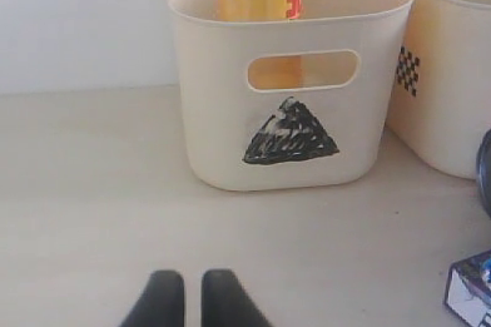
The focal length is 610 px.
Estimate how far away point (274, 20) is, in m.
0.440
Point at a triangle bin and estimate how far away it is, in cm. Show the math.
Position in the image: (223, 87)
Edge pixels: (178, 72), (398, 60)
Apparent span = √((398 - 178)² + (72 - 60)²) = 220 px
True span ≈ 15.7 cm
Depth = focal length × true span / apparent span = 610 × 15.7 / 220 = 43.5 cm
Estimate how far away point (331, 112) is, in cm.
44.5
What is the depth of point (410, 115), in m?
0.514
